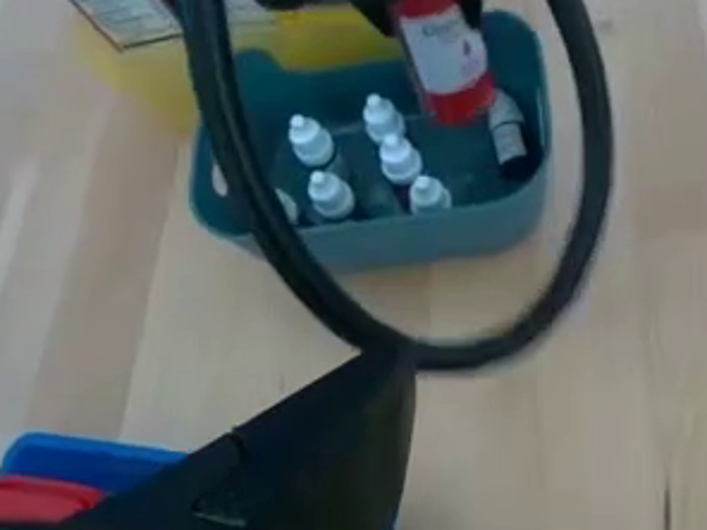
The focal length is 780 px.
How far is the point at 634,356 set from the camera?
31.7cm

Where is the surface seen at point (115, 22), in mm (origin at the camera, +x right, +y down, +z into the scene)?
(-110, -116, 397)

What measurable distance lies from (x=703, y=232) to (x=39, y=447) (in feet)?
0.930

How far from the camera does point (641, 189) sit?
0.347 metres

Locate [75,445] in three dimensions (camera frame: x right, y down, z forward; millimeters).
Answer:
(-100, 67, 316)

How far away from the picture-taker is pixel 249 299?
1.272ft

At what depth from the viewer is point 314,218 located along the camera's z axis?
38.0 centimetres

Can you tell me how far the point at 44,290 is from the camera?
0.426 metres

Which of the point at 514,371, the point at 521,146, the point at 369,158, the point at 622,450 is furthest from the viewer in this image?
the point at 369,158

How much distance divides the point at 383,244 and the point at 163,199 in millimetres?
144

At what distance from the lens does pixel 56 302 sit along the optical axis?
421 mm

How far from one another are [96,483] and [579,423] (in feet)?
0.613

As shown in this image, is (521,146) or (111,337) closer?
(521,146)

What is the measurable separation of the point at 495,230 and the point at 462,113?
5.1cm

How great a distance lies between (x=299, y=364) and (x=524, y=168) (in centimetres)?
13.7

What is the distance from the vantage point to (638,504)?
293 millimetres

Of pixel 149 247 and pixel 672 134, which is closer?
pixel 672 134

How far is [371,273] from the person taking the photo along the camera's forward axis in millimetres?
373

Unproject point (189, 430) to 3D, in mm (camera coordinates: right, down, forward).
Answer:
(-70, 73, 368)

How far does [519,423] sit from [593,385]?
35 mm

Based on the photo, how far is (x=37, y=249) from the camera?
0.439 m

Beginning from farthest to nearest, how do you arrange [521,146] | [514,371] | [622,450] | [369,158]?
[369,158] > [521,146] > [514,371] > [622,450]

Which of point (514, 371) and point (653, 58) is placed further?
point (653, 58)
